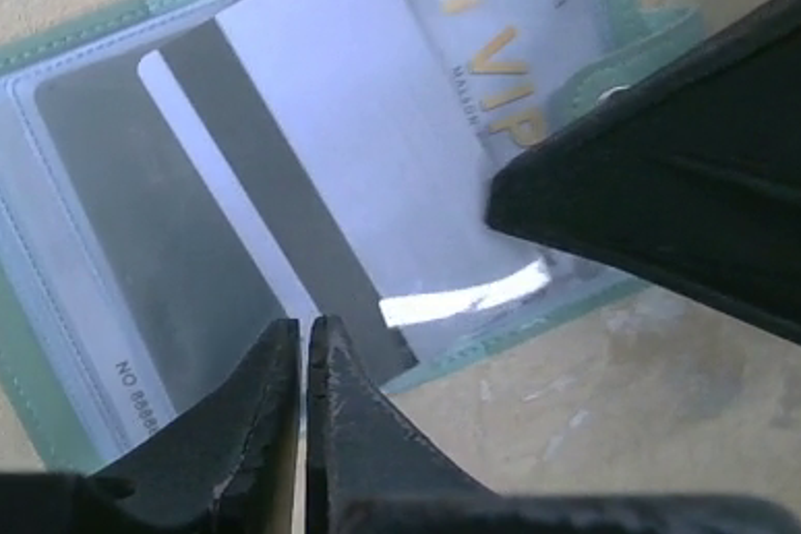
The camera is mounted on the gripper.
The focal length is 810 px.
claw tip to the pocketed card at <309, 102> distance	53 millimeters.
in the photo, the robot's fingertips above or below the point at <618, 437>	Above.
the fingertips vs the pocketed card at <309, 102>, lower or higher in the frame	Lower.
